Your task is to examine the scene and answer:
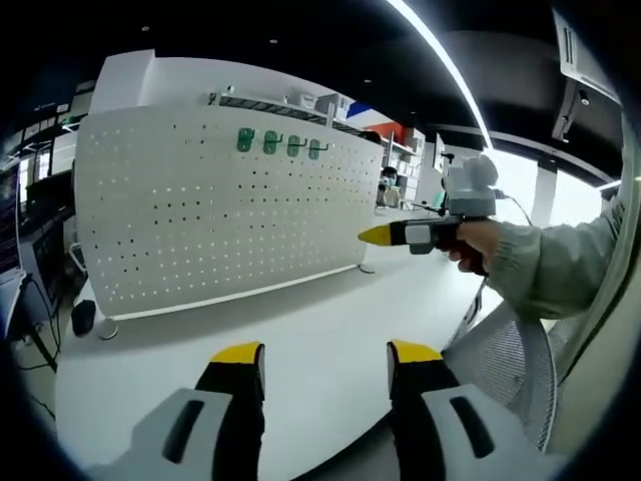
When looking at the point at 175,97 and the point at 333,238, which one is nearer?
the point at 333,238

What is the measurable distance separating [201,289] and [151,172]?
0.23 m

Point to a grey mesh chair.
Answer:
(506, 361)

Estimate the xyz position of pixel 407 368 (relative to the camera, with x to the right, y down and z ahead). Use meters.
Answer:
(0.037, 0.055, 0.078)

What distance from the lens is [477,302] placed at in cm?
98.7

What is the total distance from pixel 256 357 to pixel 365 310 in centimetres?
38.3

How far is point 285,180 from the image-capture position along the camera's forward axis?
40.0cm

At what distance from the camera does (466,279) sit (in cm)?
64.6

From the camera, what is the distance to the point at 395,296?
0.51 meters

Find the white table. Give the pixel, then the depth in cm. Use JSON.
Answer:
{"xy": [331, 331], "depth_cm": 36.7}

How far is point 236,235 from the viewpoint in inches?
14.74

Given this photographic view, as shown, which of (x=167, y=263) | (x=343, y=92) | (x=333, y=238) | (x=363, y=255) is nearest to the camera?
(x=167, y=263)

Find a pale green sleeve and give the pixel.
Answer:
[561,271]

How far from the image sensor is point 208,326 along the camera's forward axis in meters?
0.32

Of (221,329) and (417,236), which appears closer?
(417,236)

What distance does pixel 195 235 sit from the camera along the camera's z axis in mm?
321

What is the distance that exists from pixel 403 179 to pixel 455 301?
14.473ft

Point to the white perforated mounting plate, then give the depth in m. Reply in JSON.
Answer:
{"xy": [220, 220], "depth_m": 0.343}

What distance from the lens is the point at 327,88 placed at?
2895mm

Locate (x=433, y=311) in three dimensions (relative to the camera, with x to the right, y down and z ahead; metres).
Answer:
(0.268, 0.162, 0.455)

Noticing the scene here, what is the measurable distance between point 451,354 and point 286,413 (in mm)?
295
